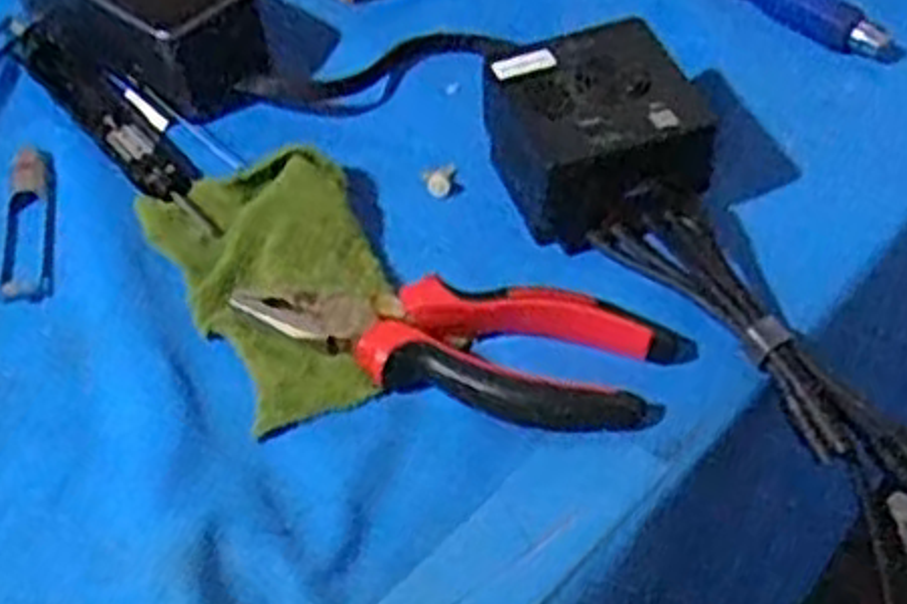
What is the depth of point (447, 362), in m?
0.42
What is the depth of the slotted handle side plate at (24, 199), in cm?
49.3
